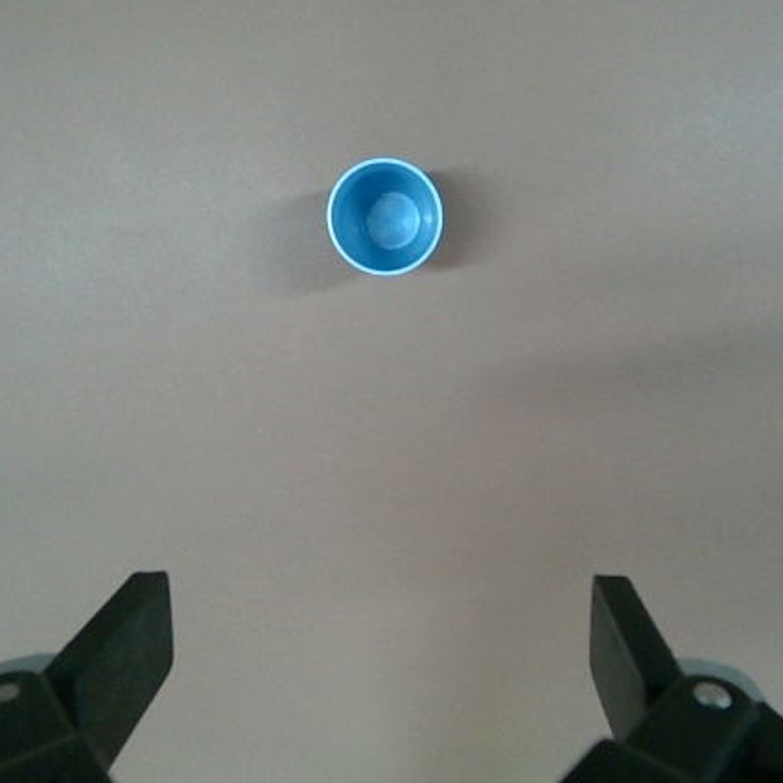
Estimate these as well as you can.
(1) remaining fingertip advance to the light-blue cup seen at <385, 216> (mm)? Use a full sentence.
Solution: The remaining forward travel before the fingers are even with the light-blue cup seen at <385, 216> is 415 millimetres.
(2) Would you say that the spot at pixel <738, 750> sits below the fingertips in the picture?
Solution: Yes.
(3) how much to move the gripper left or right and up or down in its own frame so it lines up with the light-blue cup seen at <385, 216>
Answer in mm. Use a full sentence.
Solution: The alignment correction needed for the light-blue cup seen at <385, 216> in the tool frame is 22 millimetres to the left and 131 millimetres up.
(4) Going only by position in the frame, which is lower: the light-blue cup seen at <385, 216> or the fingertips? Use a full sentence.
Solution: In the frame, the fingertips appear lower than the light-blue cup seen at <385, 216>.
